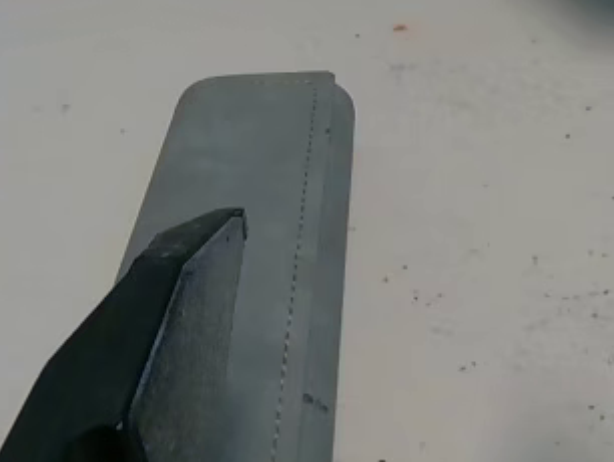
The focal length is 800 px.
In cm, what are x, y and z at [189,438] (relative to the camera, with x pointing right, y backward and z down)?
(-1.3, -9.7, 2.4)

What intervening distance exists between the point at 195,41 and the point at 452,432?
0.208 m

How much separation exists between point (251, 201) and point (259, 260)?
0.87 inches

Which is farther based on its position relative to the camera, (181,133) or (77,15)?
(77,15)

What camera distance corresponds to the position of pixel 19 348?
0.737 feet

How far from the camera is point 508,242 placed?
8.89 inches

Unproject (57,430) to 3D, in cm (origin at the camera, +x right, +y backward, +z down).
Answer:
(-2.3, -7.9, 1.9)

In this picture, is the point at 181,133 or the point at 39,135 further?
the point at 39,135

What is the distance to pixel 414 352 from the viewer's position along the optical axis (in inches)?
8.04

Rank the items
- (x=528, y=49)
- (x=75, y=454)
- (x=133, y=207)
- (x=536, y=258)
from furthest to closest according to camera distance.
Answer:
(x=528, y=49) > (x=133, y=207) > (x=536, y=258) > (x=75, y=454)

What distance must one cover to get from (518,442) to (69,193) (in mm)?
165

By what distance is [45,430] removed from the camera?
0.261 feet

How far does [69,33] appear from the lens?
34.8 centimetres

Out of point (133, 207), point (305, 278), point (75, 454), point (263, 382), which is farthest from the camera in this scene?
point (133, 207)

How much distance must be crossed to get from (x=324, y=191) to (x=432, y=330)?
4.7cm

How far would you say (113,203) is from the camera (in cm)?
26.2

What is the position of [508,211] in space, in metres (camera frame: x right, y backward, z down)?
(0.061, -0.234, -0.006)

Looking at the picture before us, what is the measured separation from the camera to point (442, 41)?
30.8 cm

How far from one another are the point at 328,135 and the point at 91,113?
0.111 metres

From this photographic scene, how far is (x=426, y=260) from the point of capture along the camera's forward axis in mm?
226

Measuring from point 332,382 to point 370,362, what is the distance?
14 mm

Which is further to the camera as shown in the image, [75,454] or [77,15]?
[77,15]

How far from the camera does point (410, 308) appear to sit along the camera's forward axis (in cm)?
21.4
